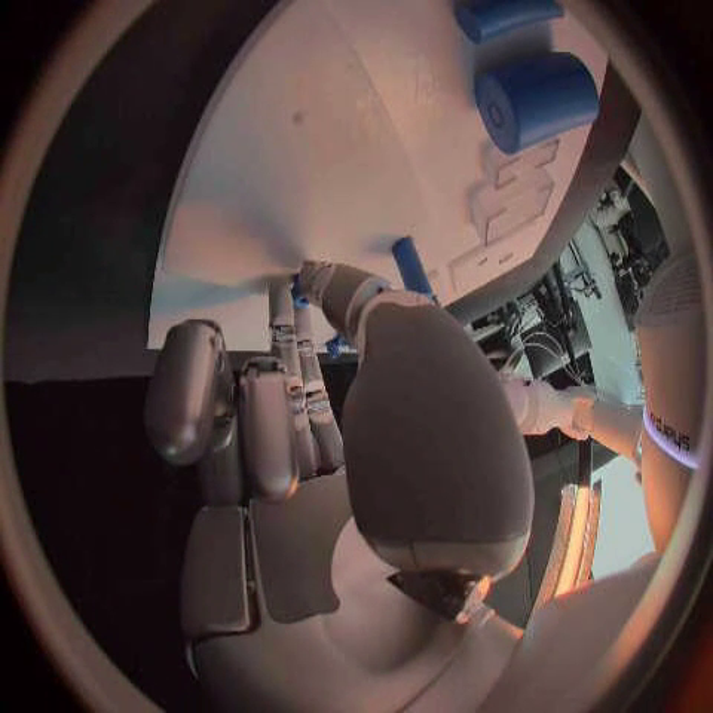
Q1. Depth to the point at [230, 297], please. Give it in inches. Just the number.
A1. 4.9

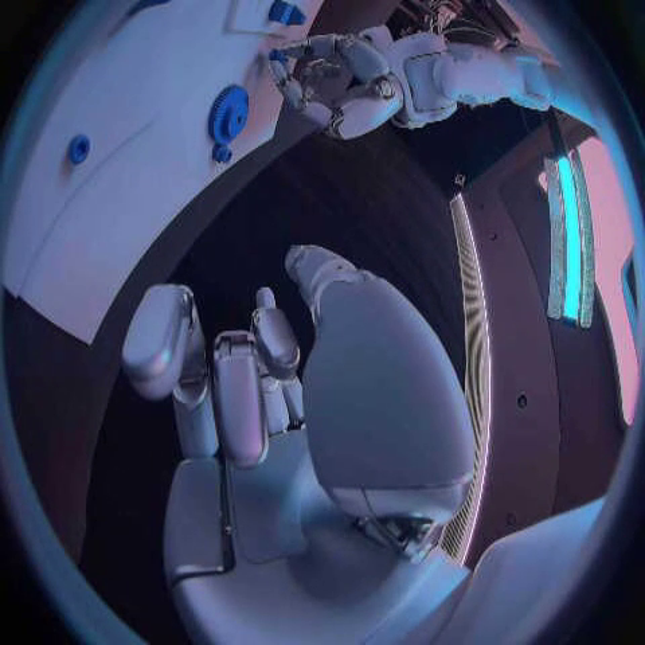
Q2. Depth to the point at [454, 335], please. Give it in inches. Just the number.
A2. 55.1

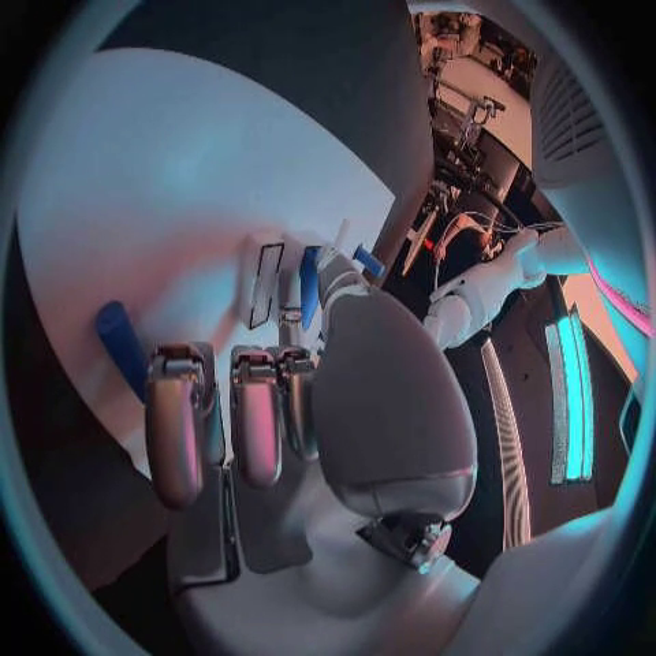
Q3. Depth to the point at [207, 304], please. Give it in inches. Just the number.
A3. 3.9

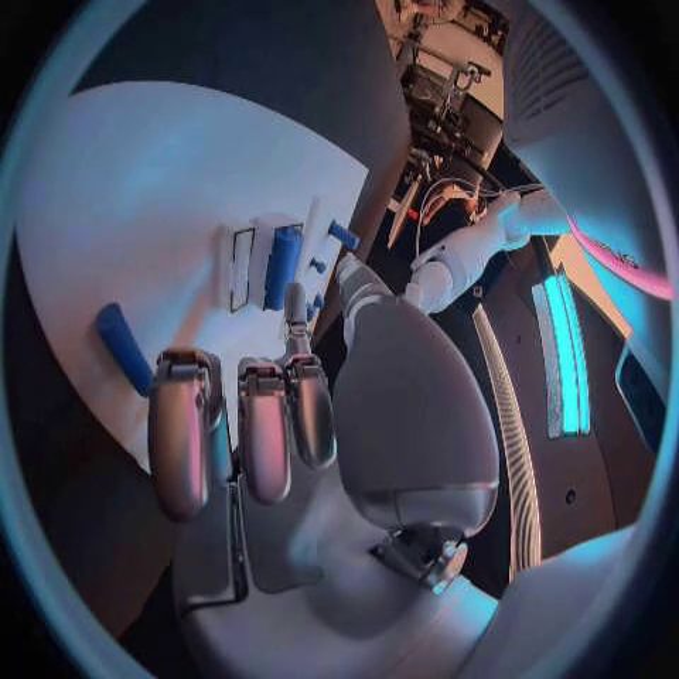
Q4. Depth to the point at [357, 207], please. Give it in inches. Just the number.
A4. 13.0

